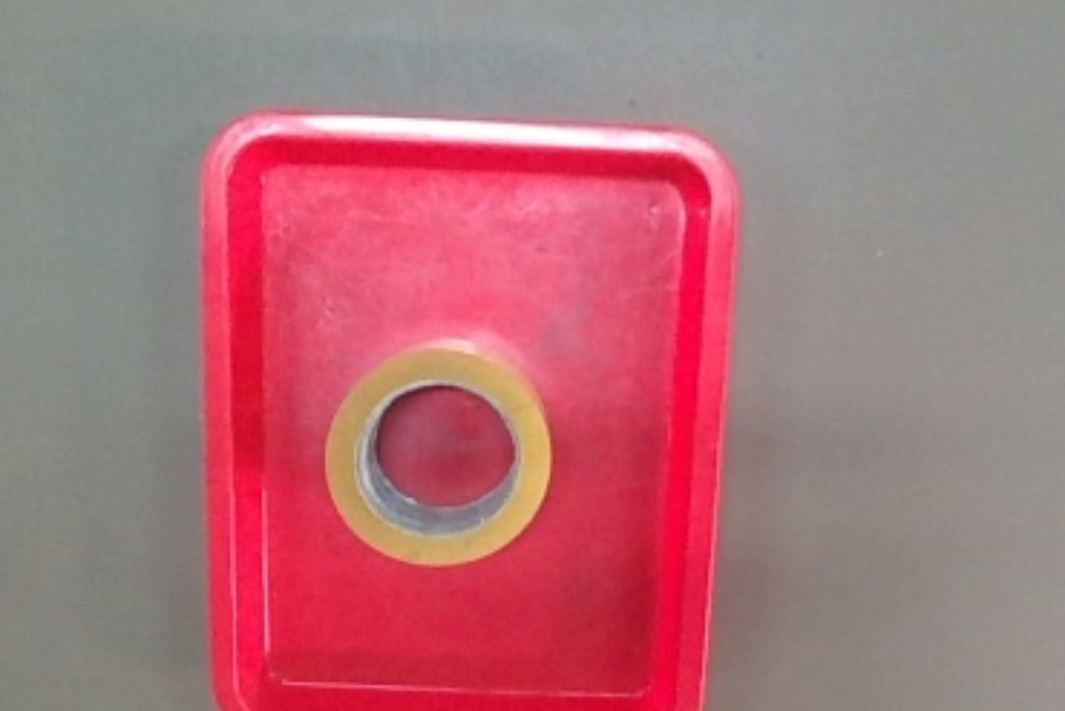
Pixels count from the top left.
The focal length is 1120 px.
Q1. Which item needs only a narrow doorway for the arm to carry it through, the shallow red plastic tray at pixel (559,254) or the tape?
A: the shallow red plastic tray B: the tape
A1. B

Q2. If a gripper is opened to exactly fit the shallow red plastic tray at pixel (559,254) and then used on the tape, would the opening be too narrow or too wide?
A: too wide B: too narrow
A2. A

